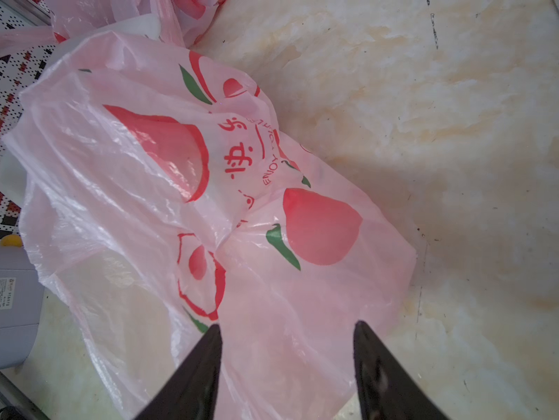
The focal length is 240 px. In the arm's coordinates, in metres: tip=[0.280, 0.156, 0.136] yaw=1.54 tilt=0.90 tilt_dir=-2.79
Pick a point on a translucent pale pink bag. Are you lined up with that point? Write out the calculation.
Translucent pale pink bag: pixel (199, 189)
Where the gripper would land, going straight down: (345, 321)
Gap right in the image: about -0.042 m
Gap up in the image: about 0.067 m
Image right, in the arm's axes = (cos(yaw), sin(yaw)) = (cos(1.54), sin(1.54)) = (0.031, 1.000)
Image up, in the arm's axes = (-sin(yaw), cos(yaw)) = (-1.000, 0.031)
Move = gap right * image right + gap up * image up = -0.042 * (0.031, 1.000) + 0.067 * (-1.000, 0.031) = (-0.068, -0.040) m
Goal = tip + move = (0.280, 0.156) + (-0.068, -0.040) = (0.212, 0.116) m
Distance to move = sqrt((-0.068)^2 + (-0.040)^2) = 0.079 m
Lined up (within 0.02 m)? 0.079 >= 0.02, so no
